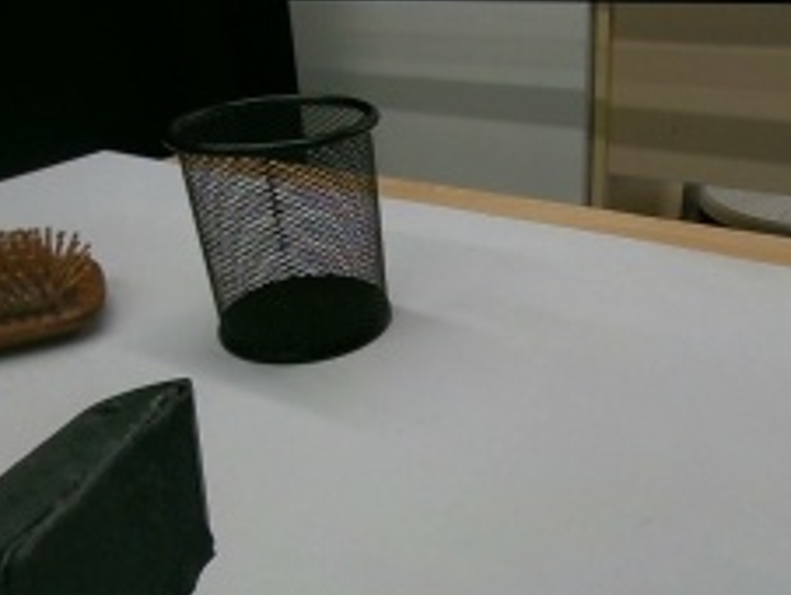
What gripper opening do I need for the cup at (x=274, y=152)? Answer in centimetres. Around 7.5 cm
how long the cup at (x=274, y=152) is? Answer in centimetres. Around 12.3 cm
